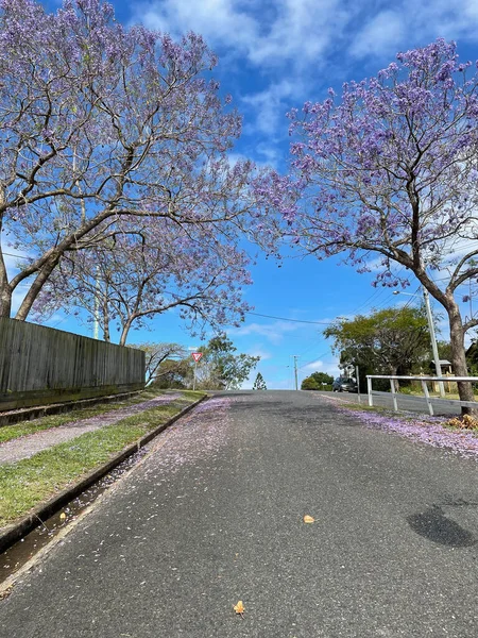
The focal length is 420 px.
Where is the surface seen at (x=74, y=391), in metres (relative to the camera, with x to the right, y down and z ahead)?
(-5.56, 2.47, 14.11)

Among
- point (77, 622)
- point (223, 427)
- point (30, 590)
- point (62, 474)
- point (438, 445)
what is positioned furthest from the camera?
point (223, 427)

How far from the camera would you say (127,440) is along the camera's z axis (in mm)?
8055

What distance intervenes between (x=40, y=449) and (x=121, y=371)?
13151 millimetres

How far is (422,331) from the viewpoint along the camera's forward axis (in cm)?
3800

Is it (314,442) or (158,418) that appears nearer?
(314,442)

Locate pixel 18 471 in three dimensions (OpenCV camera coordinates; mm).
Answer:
(-2915, 2016, 5504)

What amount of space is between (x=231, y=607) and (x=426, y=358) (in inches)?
1777

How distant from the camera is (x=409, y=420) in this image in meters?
11.1

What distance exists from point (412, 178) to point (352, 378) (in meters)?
30.4

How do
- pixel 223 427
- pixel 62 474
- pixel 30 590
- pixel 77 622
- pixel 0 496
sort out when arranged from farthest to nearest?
pixel 223 427
pixel 62 474
pixel 0 496
pixel 30 590
pixel 77 622

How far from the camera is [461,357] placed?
36.0 feet

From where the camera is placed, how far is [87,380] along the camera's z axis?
1535 cm

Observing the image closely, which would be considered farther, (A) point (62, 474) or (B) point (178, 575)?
(A) point (62, 474)

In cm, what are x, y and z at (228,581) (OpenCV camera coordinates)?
(-7, 182, 289)

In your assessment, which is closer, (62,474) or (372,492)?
(372,492)

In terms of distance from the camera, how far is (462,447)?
24.1 ft

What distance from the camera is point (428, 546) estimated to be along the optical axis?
3.35 meters

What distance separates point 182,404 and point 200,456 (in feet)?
33.0

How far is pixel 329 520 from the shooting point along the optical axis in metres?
3.89

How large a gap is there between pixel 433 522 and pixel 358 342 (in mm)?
38482

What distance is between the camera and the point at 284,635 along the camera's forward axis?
2.30 metres

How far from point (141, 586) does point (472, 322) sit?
10.7 meters
